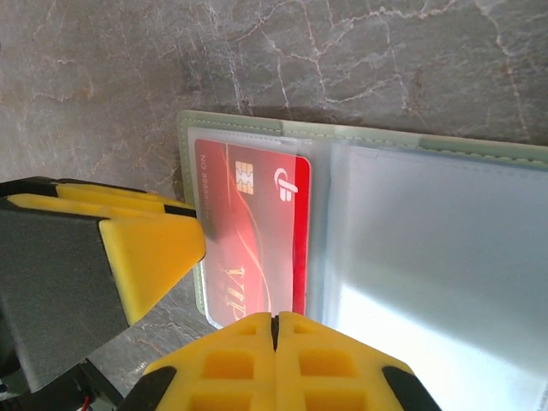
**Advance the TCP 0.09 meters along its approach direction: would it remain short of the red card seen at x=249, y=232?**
Nope

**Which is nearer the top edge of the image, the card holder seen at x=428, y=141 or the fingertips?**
The card holder seen at x=428, y=141

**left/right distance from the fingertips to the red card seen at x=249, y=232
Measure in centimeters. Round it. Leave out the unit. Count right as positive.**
-1

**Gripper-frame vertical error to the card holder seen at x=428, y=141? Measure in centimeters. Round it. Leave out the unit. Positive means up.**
5

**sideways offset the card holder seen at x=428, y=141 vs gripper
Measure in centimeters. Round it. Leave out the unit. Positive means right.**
4

